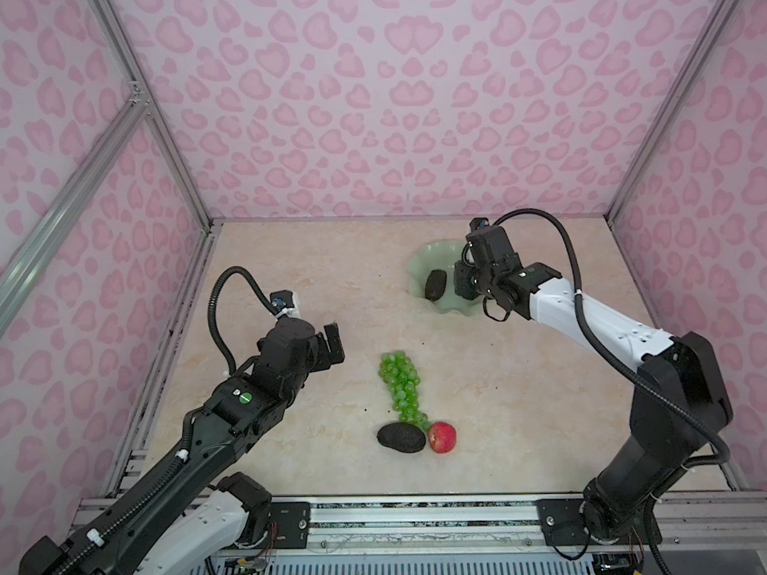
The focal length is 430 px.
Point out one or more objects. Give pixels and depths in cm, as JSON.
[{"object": "aluminium corner post", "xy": [695, 61], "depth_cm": 89.1}]
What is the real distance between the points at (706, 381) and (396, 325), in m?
0.634
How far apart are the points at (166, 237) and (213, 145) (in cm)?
26.4
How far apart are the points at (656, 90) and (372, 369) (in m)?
0.901
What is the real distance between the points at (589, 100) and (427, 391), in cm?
75.9
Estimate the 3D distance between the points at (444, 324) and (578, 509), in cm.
43.3
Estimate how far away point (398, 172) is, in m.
1.157
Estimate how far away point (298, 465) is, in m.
0.825
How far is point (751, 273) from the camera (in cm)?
80.4
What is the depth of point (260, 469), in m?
0.818
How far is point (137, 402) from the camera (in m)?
0.947
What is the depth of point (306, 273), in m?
1.115
